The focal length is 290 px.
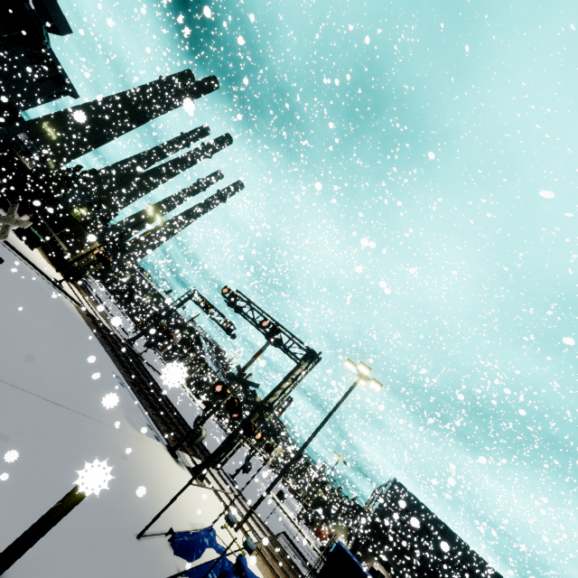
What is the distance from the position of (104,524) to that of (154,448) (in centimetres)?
682

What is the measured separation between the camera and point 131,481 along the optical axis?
27.1 ft

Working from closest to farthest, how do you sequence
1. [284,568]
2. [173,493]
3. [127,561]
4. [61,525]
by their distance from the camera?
[61,525] → [127,561] → [173,493] → [284,568]

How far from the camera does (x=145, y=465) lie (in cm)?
1001

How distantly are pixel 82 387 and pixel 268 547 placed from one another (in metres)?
13.7

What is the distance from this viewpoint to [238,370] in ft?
51.9

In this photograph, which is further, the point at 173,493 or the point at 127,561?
the point at 173,493

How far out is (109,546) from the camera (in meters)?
5.56

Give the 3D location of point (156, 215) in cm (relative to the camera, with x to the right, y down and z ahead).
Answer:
(-1287, -716, 2811)

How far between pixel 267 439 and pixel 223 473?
14.0 feet

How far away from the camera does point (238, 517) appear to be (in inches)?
609

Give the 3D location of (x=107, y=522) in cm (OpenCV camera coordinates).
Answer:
(-380, 487, 603)

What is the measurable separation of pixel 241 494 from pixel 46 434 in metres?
17.6

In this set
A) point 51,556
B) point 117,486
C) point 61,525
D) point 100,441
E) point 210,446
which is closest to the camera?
point 51,556

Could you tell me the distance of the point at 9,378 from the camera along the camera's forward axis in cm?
686

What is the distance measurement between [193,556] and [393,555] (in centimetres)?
4959

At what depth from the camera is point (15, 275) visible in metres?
15.0

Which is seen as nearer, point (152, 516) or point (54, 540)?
point (54, 540)

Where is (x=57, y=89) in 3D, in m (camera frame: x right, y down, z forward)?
(-32.46, -27.91, 40.50)

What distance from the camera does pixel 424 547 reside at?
42.2 meters

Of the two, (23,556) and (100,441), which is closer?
(23,556)

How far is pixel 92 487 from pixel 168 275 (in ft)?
37.3

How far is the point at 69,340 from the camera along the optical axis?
14.4 m
